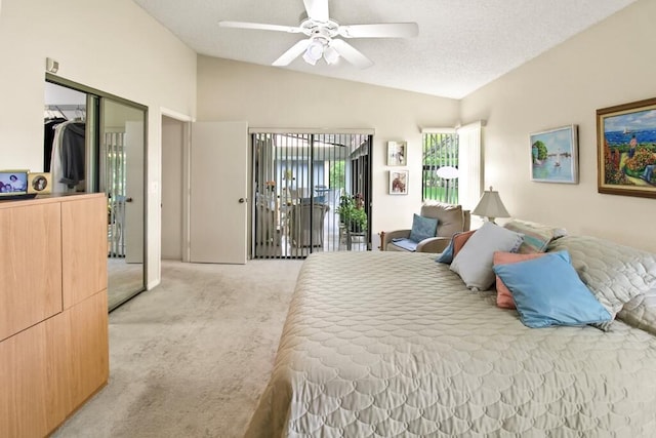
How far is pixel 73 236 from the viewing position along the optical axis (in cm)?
206

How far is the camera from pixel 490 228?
2512mm

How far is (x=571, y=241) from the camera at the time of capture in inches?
87.5

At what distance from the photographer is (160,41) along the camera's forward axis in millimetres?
4562

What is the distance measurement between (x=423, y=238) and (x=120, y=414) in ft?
12.2

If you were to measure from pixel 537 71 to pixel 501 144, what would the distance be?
95 centimetres

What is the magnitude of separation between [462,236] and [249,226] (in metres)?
3.94

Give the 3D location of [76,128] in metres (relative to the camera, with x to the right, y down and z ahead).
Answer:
(-1.97, -0.71, 3.16)

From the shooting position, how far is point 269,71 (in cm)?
595

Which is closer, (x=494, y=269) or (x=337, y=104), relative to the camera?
(x=494, y=269)

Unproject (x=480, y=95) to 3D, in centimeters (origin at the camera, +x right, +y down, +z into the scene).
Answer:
(193, -156, 511)

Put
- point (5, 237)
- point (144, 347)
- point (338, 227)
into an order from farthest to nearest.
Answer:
point (338, 227) > point (144, 347) > point (5, 237)

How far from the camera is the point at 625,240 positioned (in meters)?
2.56

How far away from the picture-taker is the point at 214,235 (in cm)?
585

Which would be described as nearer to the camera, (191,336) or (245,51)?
(191,336)

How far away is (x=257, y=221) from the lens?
6164 millimetres

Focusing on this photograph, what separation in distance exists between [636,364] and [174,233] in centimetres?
567

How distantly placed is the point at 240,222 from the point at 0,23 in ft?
12.3

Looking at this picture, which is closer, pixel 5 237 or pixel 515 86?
pixel 5 237

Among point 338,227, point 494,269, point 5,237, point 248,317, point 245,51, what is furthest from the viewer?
point 338,227

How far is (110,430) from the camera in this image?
1953mm

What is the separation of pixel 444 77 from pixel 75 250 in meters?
4.35

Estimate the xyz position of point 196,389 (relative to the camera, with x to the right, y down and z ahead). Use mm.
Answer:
(-762, 984, 2328)
